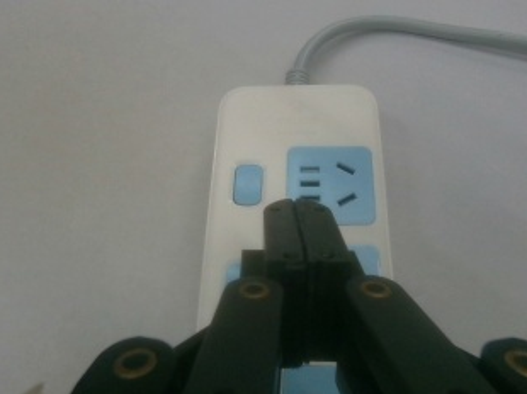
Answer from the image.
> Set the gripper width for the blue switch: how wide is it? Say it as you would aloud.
One centimetre
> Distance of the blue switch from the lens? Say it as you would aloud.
Fifteen centimetres
